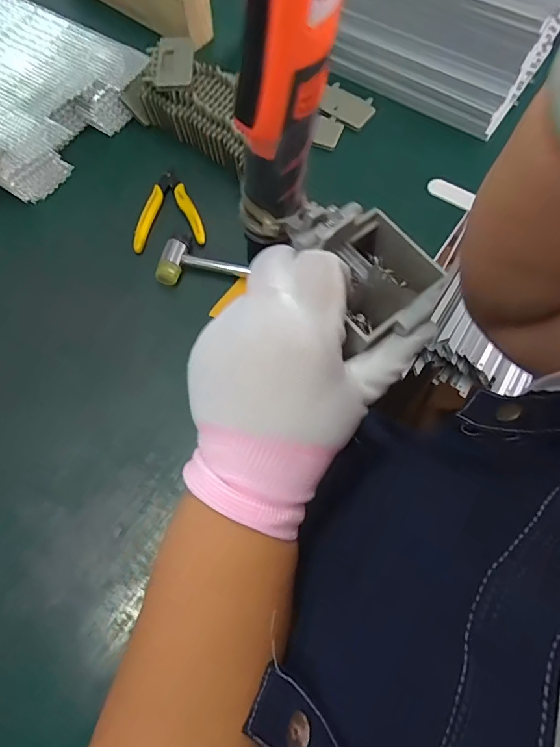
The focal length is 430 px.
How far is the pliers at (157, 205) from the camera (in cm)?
49.6
